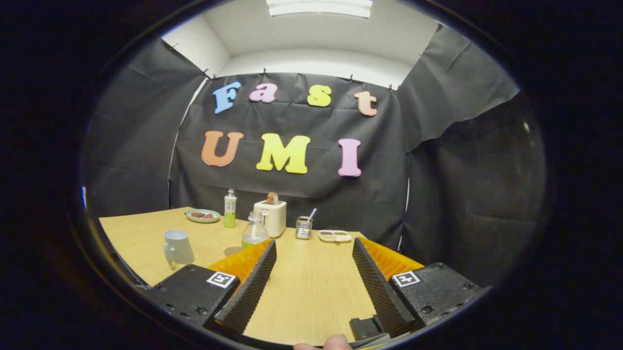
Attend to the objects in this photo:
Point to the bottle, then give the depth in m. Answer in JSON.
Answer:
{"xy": [254, 229], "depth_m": 0.301}

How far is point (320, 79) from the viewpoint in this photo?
108.3 centimetres

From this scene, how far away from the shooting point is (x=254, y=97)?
103.2cm

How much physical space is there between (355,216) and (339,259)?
522 mm

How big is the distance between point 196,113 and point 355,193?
1520 millimetres

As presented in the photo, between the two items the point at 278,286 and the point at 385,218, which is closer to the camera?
the point at 278,286

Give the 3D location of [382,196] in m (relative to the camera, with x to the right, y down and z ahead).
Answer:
(0.434, 0.134, 0.957)

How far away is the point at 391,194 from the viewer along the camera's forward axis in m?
0.95

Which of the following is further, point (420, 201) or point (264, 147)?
point (264, 147)

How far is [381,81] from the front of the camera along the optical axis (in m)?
1.10

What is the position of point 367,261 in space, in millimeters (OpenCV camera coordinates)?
(40, 74, 100)

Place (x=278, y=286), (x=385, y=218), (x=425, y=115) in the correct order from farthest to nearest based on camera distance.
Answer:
(x=385, y=218)
(x=425, y=115)
(x=278, y=286)

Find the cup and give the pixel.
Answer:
[178,247]

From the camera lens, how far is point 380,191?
964 millimetres

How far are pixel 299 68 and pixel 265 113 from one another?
0.68 meters

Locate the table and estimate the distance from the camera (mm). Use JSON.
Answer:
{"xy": [311, 287], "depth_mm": 282}

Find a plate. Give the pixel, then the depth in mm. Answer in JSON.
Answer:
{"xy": [202, 216], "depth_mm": 676}

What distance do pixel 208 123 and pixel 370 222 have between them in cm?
148.9

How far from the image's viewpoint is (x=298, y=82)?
1.07 metres

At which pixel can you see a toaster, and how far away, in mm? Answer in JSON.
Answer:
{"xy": [271, 217], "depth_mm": 657}

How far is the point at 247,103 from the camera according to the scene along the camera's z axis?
1.03 m

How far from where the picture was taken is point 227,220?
66.3 centimetres
